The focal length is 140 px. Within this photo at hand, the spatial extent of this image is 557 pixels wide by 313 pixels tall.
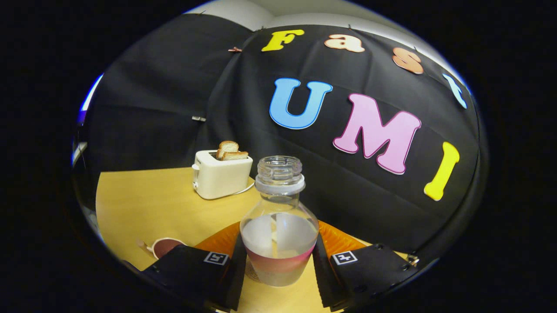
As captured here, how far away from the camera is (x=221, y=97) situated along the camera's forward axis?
91.3 cm

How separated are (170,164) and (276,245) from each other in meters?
1.221

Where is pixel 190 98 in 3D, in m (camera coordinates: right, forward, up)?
(-0.702, 0.820, 0.561)

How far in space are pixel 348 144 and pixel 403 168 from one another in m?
0.271

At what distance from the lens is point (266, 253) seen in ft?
0.271

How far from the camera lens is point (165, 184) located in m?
0.426

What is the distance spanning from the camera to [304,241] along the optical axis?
0.087 meters

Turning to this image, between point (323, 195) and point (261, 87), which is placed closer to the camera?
point (323, 195)

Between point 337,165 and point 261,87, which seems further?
point 261,87

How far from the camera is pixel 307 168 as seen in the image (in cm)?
63.2

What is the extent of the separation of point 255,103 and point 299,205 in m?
0.801

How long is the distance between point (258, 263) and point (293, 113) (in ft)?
2.205

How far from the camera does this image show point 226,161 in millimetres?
440

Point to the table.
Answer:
(143,204)

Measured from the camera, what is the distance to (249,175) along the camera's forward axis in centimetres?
81.0

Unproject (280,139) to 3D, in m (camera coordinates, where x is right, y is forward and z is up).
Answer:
(-0.010, 0.695, 0.127)

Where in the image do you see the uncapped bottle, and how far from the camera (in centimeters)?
(278, 226), 8.9 centimeters

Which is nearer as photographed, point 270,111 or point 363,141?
point 363,141

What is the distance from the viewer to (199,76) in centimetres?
76.1
